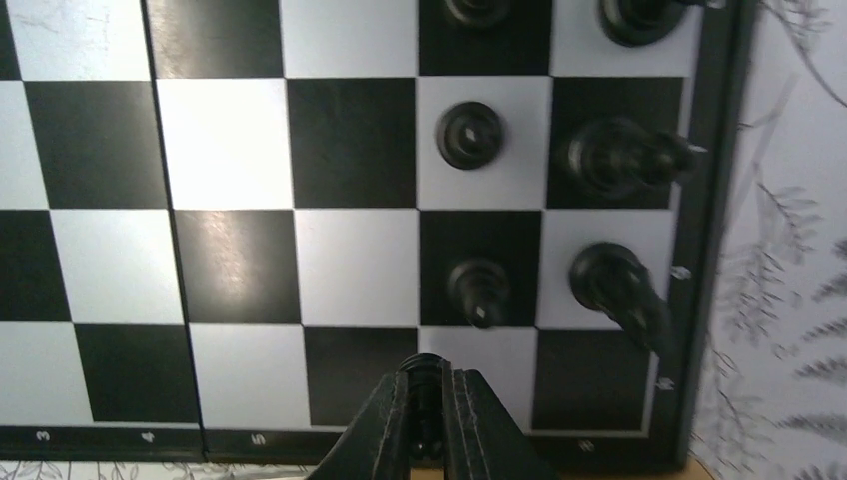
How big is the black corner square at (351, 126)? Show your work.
Physical size ≈ 3.1 cm
Opposite edges: (351, 79), (352, 207)
Size in pixels = √((352 − 351)² + (207 − 79)²) = 128 px
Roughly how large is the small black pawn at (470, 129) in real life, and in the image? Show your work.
Physical size ≈ 1.5 cm
Opposite edges: (470, 102), (470, 169)
Size in pixels = 169 − 102 = 67 px
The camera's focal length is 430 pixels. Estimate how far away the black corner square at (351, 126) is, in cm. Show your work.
Depth = focal length × physical size ÷ size in pixels = 430 × 3.1 ÷ 128 = 10.4 cm
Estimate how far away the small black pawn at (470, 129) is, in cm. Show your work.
Depth = focal length × physical size ÷ size in pixels = 430 × 1.5 ÷ 67 = 9.6 cm
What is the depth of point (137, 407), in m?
0.12
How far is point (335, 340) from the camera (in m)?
0.12
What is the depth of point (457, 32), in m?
0.10
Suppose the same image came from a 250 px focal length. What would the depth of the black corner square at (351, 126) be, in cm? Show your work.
Depth = focal length × physical size ÷ size in pixels = 250 × 3.1 ÷ 128 = 6.1 cm
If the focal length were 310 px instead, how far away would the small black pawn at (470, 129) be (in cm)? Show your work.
Depth = focal length × physical size ÷ size in pixels = 310 × 1.5 ÷ 67 = 6.9 cm
